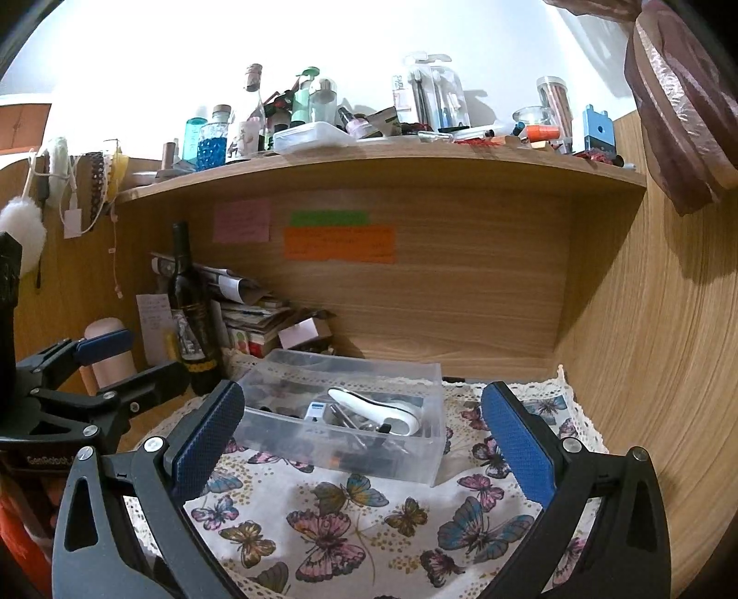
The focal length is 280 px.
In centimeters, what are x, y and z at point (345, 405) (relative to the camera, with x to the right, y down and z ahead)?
(-2.2, 14.2, 38.9)

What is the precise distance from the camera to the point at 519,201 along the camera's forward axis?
1.305 ft

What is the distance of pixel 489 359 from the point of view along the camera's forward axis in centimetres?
48.3

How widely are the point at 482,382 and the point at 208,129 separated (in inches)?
23.01

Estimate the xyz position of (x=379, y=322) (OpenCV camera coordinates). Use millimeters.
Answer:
(33, 30, 515)

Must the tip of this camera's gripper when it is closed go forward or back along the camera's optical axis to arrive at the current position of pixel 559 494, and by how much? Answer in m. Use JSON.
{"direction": "back", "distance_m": 0.084}

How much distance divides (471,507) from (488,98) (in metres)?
0.61

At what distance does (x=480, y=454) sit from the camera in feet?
0.98

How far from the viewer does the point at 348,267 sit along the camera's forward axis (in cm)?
50.2

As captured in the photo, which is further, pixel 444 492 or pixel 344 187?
pixel 344 187

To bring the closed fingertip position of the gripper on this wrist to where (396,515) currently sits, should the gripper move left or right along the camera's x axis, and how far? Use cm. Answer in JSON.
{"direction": "right", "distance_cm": 3.4}

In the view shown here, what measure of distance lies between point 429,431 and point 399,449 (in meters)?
0.11

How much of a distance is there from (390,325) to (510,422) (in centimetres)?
42.9

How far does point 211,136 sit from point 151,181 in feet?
0.54

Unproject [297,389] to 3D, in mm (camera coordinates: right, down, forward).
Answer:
(-106, 138, 449)

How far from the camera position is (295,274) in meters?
0.53

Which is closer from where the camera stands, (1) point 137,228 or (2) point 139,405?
(2) point 139,405

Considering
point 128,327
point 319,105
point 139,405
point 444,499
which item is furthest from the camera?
point 128,327

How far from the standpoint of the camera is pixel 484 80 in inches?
14.26

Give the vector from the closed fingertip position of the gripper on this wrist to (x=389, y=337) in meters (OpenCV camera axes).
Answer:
(0.050, 0.022, 0.389)

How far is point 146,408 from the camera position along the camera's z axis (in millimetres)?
98

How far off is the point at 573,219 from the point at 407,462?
0.45 metres

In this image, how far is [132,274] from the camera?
0.40m

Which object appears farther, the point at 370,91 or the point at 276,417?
the point at 370,91

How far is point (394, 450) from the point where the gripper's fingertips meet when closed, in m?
0.17

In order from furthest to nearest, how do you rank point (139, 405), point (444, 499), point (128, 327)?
point (128, 327) > point (444, 499) > point (139, 405)

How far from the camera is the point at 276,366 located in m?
0.43
